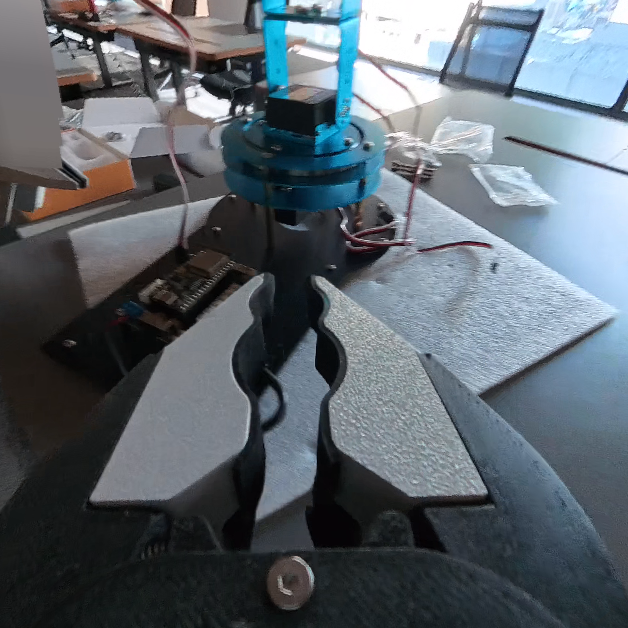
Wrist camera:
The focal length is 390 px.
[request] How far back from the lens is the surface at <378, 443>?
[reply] around 2.9 inches
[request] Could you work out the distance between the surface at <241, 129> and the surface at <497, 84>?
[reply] around 99.6 inches
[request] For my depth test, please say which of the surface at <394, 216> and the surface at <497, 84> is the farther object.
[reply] the surface at <497, 84>
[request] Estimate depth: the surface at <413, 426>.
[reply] around 3.0 inches
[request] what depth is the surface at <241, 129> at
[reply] around 11.3 inches
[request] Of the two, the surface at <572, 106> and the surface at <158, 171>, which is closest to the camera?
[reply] the surface at <158, 171>
